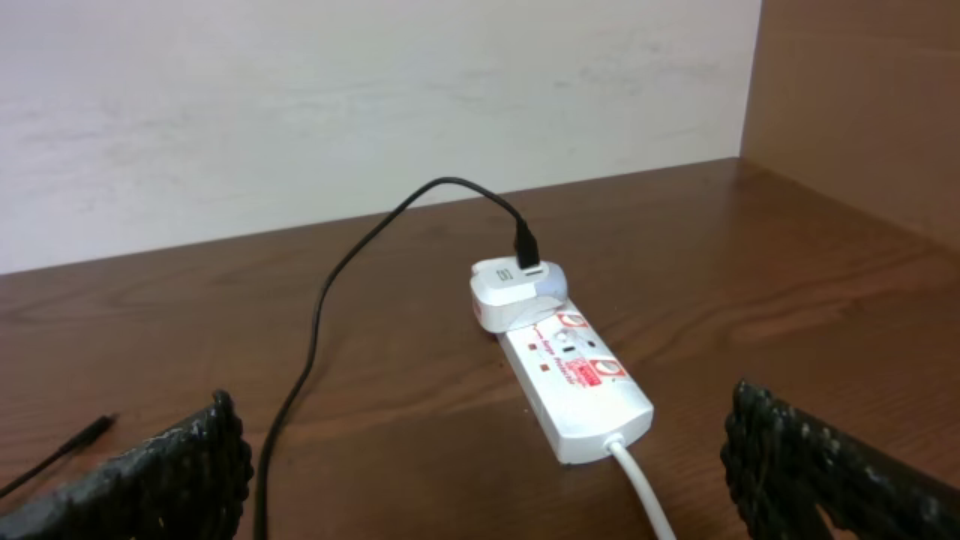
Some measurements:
<question>Could you estimate how far the socket at (x=578, y=380) is from the fingertips of the gripper? I need it in centimeters. No need to be exact.</question>
<answer>~22cm</answer>
